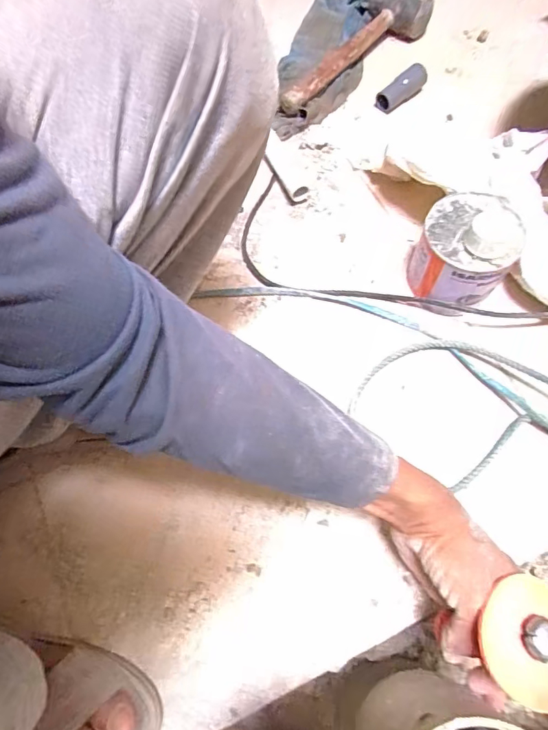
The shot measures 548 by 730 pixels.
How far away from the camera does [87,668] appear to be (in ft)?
1.257

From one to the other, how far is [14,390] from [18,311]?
0.056m

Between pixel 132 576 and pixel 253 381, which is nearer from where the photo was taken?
pixel 253 381

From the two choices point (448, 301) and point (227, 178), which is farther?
point (448, 301)

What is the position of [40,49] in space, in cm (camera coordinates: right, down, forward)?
(-9.9, -13.4, 19.9)

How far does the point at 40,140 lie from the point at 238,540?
1.217 feet

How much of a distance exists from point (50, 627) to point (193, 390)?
1.051ft

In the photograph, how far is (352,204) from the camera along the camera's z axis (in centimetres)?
61.2

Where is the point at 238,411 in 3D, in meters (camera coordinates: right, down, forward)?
(-0.021, 0.027, 0.273)

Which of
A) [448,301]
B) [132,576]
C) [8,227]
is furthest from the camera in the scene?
[448,301]

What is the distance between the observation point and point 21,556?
45.4 cm

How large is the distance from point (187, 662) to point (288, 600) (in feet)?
0.338

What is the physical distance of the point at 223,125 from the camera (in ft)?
0.761

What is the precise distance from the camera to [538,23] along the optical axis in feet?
2.462

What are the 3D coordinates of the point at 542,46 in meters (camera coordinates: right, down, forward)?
(0.411, -0.488, 0.715)

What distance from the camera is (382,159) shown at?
1.887ft

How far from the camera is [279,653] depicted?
0.413m

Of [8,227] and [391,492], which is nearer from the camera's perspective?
[8,227]

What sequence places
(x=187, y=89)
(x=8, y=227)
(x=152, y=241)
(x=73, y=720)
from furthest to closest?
(x=73, y=720), (x=152, y=241), (x=187, y=89), (x=8, y=227)

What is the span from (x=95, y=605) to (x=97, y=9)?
45.0cm

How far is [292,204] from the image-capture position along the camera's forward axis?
61.2cm

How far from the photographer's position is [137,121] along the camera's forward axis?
0.685 feet

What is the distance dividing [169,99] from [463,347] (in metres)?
0.416
